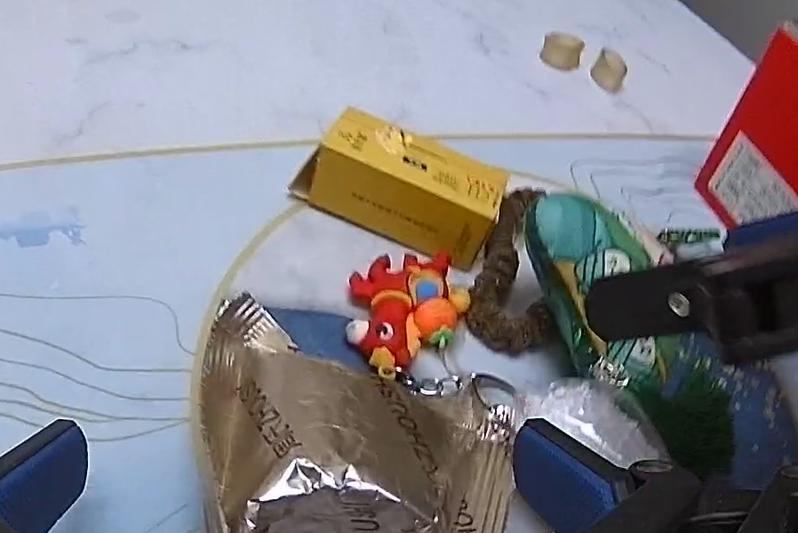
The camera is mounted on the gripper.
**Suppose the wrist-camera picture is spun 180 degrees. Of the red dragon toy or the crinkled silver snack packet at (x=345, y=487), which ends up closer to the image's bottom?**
the red dragon toy

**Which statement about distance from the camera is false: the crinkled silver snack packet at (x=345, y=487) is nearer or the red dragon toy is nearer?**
the red dragon toy is nearer

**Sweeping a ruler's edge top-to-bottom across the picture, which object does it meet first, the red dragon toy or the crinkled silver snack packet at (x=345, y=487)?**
the red dragon toy

